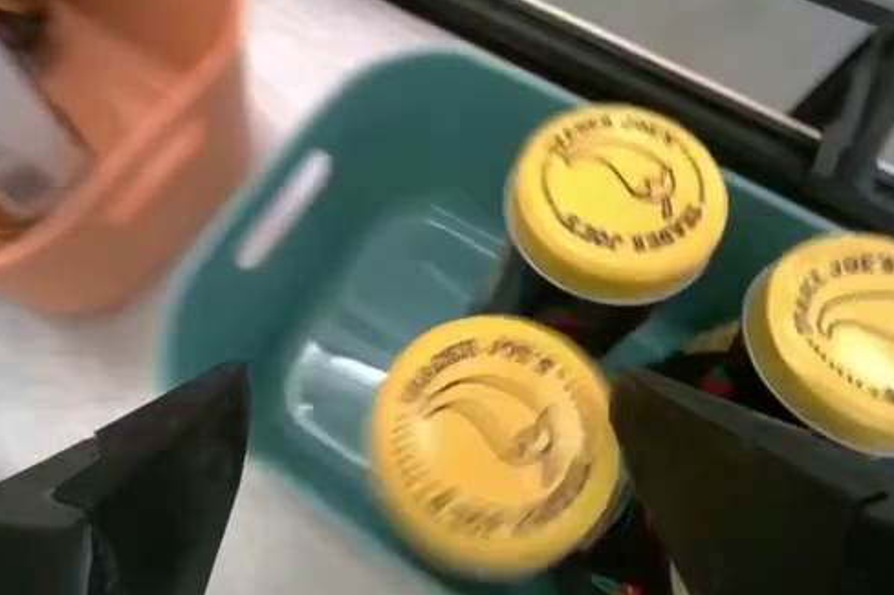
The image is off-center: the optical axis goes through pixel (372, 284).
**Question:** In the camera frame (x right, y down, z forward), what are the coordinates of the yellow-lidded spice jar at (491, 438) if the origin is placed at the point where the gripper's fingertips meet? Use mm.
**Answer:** 12, 12, 10

